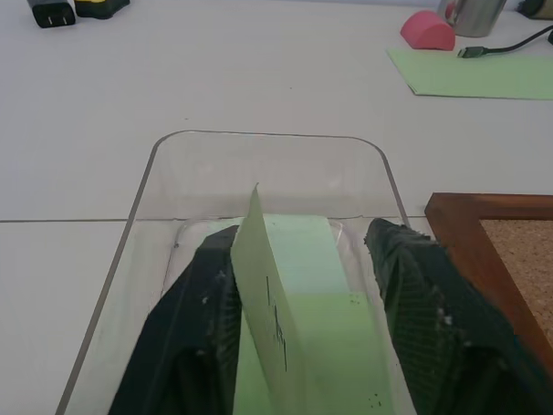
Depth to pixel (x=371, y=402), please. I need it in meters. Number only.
0.131

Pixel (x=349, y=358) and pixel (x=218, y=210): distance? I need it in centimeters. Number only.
11.7

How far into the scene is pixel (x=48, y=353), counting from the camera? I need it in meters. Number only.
0.167

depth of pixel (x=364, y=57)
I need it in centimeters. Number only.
39.6

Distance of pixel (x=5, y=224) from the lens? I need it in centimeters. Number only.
21.3

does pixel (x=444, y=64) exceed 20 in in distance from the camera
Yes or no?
No.

